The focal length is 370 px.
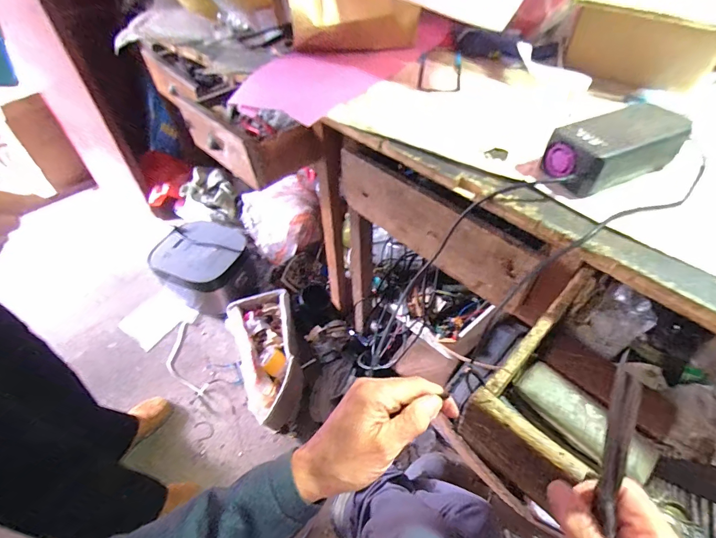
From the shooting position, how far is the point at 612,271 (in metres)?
0.399

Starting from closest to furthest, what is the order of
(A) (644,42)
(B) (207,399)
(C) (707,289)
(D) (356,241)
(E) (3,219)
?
(E) (3,219) < (C) (707,289) < (A) (644,42) < (D) (356,241) < (B) (207,399)

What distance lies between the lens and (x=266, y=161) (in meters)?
0.746

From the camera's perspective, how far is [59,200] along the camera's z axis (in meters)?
1.667

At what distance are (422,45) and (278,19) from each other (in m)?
0.397

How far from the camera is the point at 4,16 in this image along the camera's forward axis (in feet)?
3.405

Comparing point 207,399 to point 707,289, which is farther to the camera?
point 207,399

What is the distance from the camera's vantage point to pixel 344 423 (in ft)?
0.977

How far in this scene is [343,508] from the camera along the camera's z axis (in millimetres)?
738

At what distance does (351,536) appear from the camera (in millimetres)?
693

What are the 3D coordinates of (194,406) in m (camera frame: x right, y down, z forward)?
(-0.484, 0.405, 1.082)

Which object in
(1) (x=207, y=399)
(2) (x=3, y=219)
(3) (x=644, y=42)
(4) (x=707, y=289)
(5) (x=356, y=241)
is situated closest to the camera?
(2) (x=3, y=219)

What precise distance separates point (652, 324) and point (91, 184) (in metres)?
2.345

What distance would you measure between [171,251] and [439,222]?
3.139ft

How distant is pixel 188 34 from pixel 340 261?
701 millimetres

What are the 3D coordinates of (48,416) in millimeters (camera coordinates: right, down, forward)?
(-719, 343, 850)

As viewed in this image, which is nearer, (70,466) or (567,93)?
(567,93)

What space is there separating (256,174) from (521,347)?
1.954 ft

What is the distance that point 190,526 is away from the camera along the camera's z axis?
29.7cm

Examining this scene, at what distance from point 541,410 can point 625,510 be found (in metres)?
0.180

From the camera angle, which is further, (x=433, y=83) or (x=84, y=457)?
(x=84, y=457)

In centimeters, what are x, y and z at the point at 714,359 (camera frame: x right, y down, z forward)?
(41.7, 10.5, 42.8)

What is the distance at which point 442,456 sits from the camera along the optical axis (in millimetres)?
980
